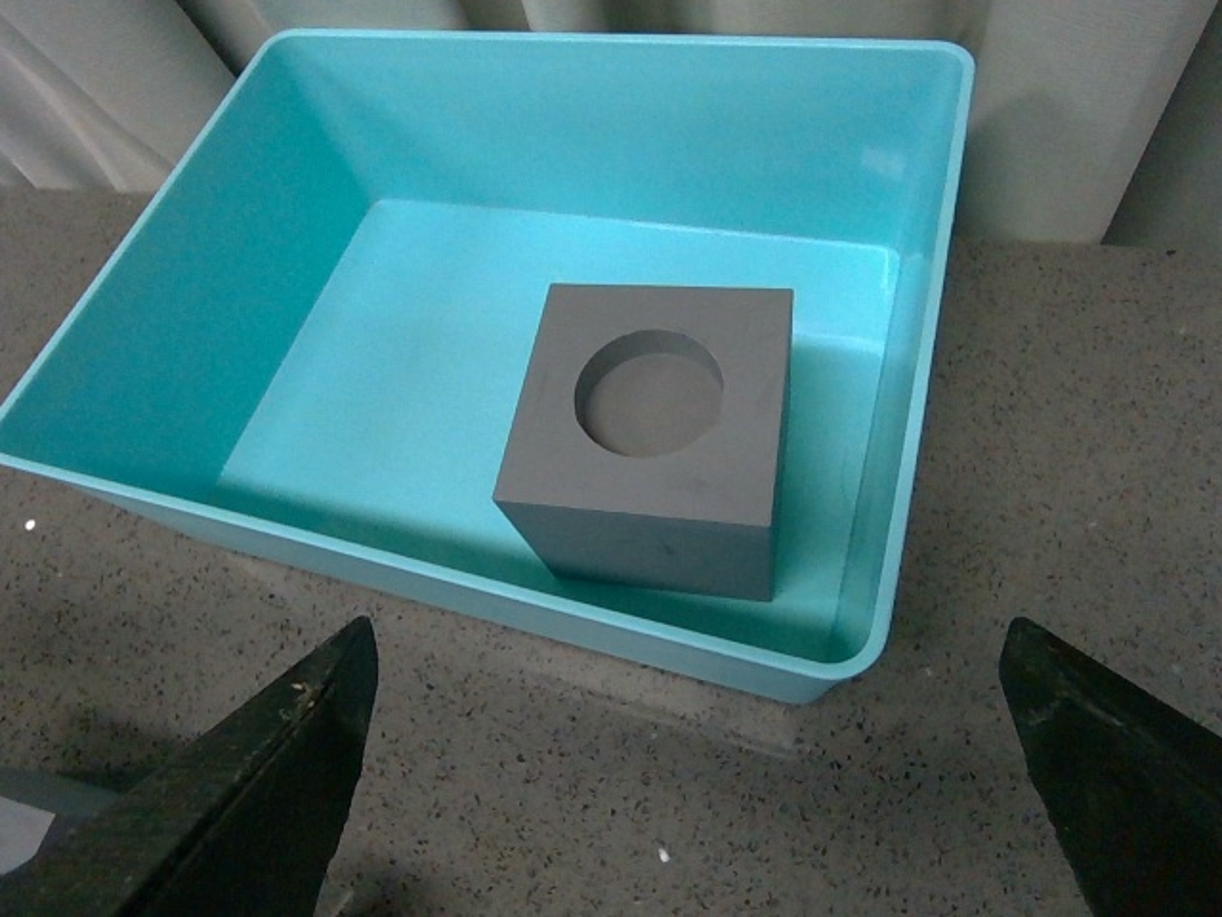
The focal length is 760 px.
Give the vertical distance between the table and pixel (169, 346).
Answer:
roughly 65 mm
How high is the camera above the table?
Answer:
roughly 297 mm
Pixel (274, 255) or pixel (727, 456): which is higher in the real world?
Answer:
pixel (727, 456)
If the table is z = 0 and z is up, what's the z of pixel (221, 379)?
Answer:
roughly 32 mm
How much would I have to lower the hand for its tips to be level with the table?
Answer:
roughly 198 mm
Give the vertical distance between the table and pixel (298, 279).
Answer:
roughly 23 mm
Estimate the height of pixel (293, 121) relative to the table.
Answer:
roughly 76 mm
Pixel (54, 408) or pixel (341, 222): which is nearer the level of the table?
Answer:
pixel (341, 222)
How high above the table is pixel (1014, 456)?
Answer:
roughly 0 mm
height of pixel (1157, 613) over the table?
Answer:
roughly 0 mm
